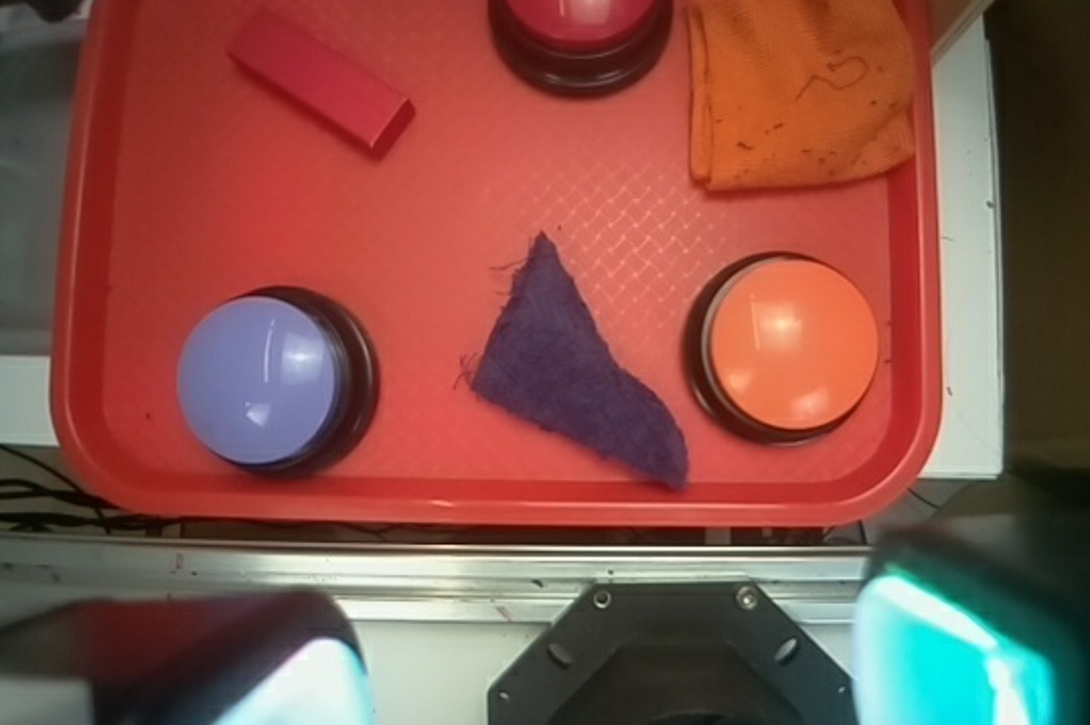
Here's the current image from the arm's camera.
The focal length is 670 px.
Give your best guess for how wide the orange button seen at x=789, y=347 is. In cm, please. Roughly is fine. It's about 7 cm across.
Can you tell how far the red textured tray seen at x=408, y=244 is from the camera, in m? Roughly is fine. Maybe 0.30 m.
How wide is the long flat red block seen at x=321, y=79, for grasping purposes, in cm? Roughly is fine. Probably around 3 cm.
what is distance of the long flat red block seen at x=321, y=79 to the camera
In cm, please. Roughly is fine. Around 29 cm.
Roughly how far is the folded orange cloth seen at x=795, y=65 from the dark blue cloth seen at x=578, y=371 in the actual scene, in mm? 165 mm or so.
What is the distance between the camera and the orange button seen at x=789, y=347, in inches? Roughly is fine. I'd estimate 11 in.
